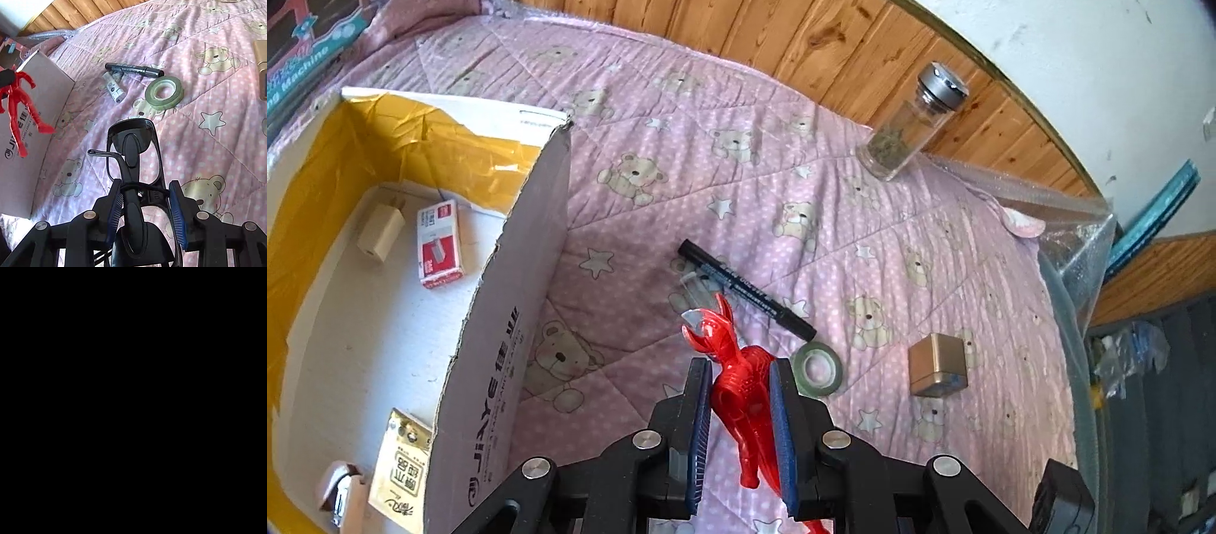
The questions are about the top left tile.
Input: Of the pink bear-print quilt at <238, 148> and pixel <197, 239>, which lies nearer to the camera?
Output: Pixel <197, 239>
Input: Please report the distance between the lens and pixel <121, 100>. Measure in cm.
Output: About 23.4 cm
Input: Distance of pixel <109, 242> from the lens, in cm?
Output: About 6.3 cm
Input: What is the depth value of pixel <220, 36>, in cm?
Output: About 20.1 cm
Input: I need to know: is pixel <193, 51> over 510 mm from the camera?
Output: No
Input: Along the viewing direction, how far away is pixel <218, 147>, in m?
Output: About 0.139 m
